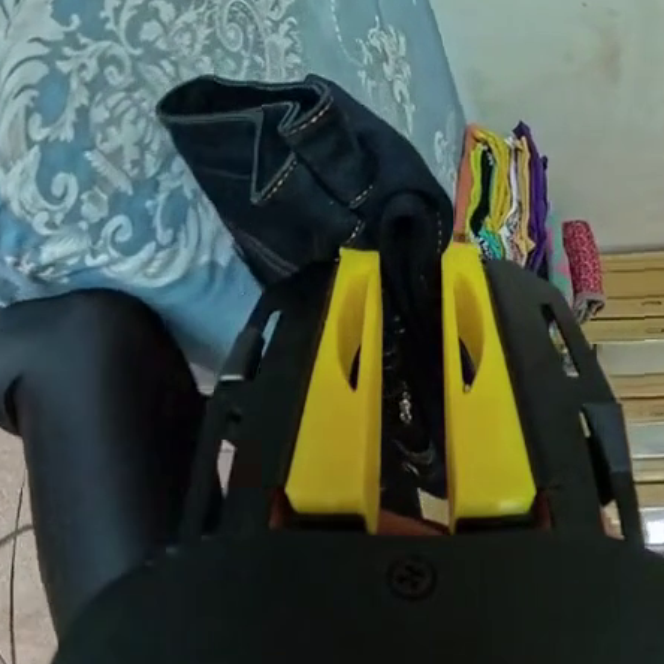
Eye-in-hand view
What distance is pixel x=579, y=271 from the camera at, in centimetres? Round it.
152 centimetres.
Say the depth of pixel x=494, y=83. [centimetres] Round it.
It's 121 centimetres away.
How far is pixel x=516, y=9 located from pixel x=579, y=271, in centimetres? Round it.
106 centimetres or so.
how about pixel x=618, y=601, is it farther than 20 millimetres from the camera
yes
